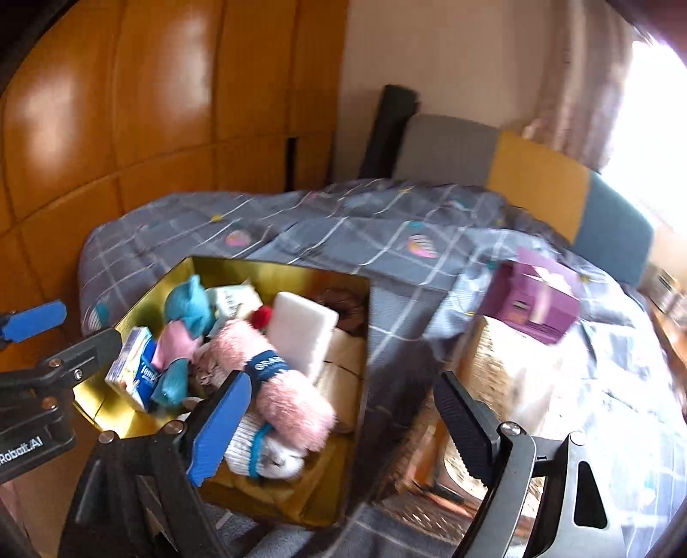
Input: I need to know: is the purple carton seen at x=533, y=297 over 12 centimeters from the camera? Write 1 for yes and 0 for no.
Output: 1
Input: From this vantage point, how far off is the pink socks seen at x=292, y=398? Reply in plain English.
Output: 16.5 centimeters.
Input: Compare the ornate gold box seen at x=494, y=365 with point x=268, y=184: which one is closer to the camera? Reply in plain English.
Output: The ornate gold box seen at x=494, y=365 is closest.
